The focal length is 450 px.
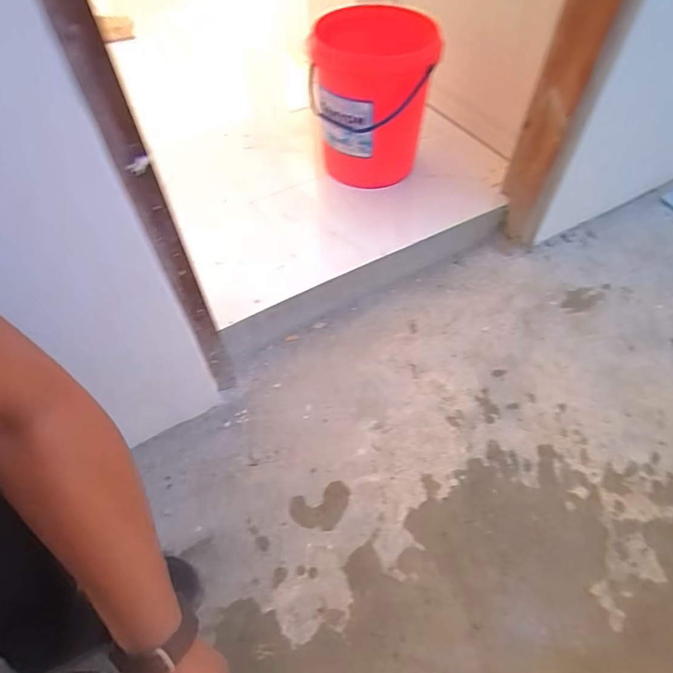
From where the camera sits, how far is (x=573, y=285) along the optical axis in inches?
44.08

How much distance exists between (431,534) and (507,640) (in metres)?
0.18

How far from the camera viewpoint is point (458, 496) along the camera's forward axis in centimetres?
81.7

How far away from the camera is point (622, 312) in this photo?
1064 millimetres

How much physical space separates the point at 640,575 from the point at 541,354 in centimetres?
45.0

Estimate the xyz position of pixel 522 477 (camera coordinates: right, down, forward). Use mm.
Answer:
(351, 265, 833)

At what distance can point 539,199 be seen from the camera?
1089 millimetres

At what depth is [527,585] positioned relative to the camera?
0.72m

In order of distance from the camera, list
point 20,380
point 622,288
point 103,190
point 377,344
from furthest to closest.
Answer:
point 622,288
point 377,344
point 103,190
point 20,380

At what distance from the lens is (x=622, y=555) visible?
753mm

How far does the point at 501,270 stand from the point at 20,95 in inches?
40.64

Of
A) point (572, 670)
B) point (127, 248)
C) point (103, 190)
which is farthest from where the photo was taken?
point (572, 670)

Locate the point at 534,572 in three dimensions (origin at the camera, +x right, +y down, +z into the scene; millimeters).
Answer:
(331, 393, 734)

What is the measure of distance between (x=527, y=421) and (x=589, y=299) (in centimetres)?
39.9

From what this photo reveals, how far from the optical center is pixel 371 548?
76.3 centimetres

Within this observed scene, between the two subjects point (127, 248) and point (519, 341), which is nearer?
point (127, 248)

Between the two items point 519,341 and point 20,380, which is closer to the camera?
point 20,380

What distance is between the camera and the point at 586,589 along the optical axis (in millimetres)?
720

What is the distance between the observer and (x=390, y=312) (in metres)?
1.06

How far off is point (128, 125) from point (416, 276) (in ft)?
2.50

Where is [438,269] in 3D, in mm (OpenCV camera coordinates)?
(261, -171, 1146)

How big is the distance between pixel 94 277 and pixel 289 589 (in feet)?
1.86

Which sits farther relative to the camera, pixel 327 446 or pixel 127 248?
pixel 327 446
